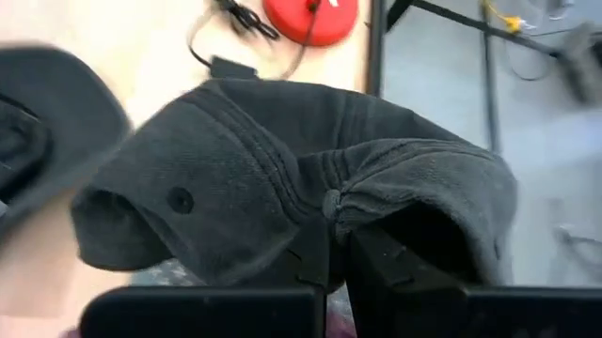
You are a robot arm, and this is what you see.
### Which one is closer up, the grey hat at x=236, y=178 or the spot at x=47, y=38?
The grey hat at x=236, y=178

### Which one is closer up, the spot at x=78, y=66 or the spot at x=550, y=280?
The spot at x=78, y=66

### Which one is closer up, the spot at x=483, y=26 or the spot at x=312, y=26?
The spot at x=312, y=26

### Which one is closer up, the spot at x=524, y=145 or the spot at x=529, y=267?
The spot at x=529, y=267

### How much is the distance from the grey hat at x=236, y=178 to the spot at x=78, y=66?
326 millimetres

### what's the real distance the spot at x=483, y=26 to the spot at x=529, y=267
1491 millimetres

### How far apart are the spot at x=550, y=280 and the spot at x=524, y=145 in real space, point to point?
739 millimetres

